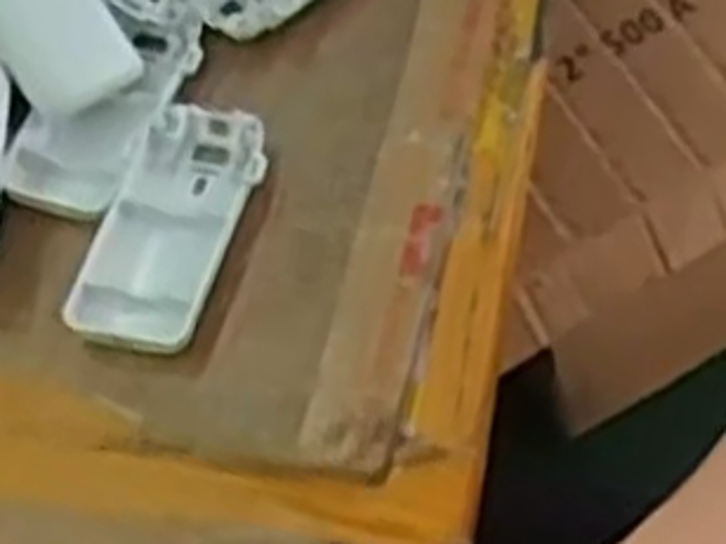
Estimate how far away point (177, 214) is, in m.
0.546
